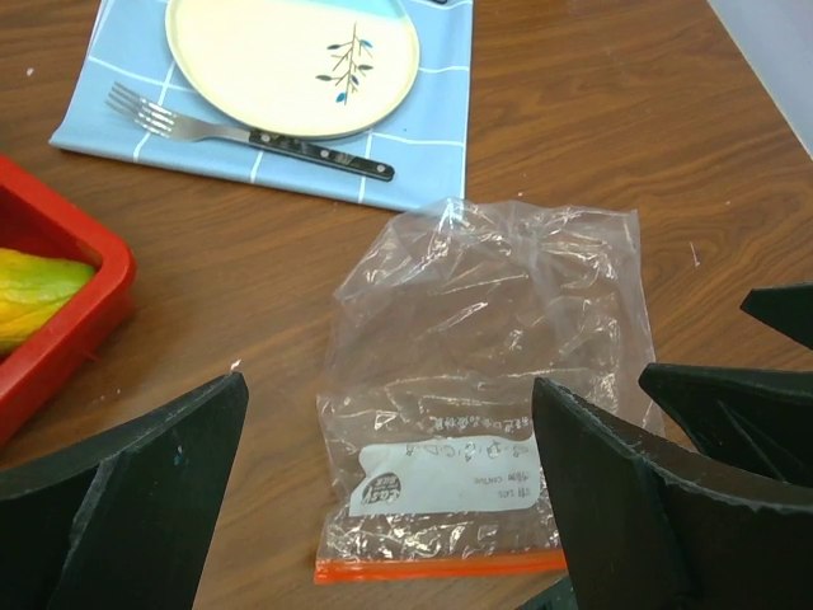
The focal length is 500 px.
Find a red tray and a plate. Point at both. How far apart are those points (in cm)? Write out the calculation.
Red tray: at (41, 223), depth ≈ 28.3 cm
Plate: at (300, 69), depth ≈ 41.2 cm
Gap across the image ≈ 19.3 cm
Depth gap = 41.2 − 28.3 = 12.9 cm
Distance = √(gap across the image² + depth gap²) = √(19.3² + 12.9²) = 23.2 cm
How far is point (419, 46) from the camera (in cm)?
45.5
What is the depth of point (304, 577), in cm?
31.1
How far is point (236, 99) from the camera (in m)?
0.387
